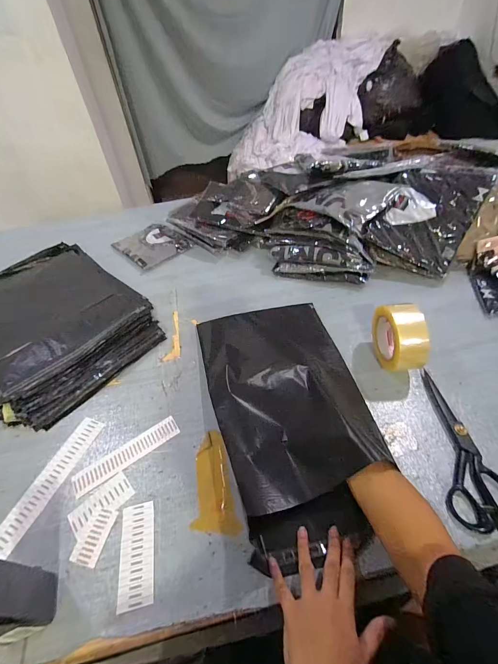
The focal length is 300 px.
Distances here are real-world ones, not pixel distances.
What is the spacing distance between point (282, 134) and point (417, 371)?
1856 mm

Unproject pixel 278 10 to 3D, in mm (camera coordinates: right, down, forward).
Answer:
(174, -1955, 1695)

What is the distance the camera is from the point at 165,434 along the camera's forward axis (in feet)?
1.68

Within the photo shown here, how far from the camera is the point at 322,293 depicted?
0.73 meters

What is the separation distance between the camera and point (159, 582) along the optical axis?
384 millimetres

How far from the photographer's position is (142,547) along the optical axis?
407mm

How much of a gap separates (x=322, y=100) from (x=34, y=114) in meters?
1.56

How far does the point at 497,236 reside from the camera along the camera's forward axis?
71.7 centimetres

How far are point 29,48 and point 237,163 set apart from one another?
3.780 ft

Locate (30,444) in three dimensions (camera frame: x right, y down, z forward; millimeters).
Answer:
(-383, 194, 524)

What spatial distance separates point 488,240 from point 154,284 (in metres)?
0.83

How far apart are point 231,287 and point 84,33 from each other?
193.7cm

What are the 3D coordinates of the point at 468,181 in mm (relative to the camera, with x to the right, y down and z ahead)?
(511, -354, 688)

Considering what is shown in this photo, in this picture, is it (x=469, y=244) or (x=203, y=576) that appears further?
(x=469, y=244)

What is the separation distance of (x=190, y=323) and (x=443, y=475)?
534mm

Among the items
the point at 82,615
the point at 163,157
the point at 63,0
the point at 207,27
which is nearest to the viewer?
the point at 82,615

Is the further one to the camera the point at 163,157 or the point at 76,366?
the point at 163,157

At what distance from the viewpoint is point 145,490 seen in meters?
0.46

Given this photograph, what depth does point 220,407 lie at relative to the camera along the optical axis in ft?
1.65

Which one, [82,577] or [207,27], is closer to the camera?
[82,577]

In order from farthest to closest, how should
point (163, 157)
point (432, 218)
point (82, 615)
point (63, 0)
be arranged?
point (163, 157)
point (63, 0)
point (432, 218)
point (82, 615)

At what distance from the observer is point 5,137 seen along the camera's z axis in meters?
1.20

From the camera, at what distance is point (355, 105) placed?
69.49 inches
